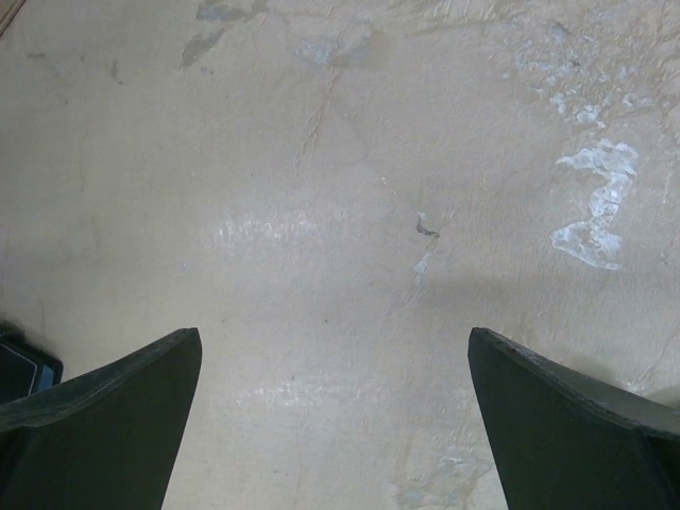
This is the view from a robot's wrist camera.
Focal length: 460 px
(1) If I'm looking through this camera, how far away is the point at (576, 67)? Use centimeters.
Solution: 21.6 cm
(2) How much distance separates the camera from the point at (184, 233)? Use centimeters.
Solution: 29.2 cm
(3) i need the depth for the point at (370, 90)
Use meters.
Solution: 0.248 m
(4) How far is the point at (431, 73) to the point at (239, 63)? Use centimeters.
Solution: 11.3 cm
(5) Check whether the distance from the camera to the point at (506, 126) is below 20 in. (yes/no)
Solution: yes
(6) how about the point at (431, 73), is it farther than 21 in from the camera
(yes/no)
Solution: no
